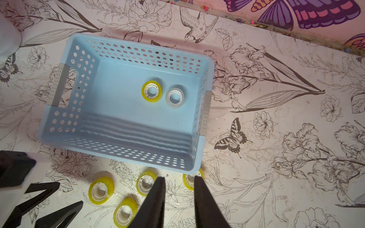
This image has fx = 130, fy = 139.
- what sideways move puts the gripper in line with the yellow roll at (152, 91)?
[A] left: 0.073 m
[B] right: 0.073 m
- A
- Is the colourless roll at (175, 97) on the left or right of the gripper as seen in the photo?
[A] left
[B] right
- A
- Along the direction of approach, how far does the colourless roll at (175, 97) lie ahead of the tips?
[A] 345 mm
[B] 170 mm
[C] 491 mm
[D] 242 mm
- D
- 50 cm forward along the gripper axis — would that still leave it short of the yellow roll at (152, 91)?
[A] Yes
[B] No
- B
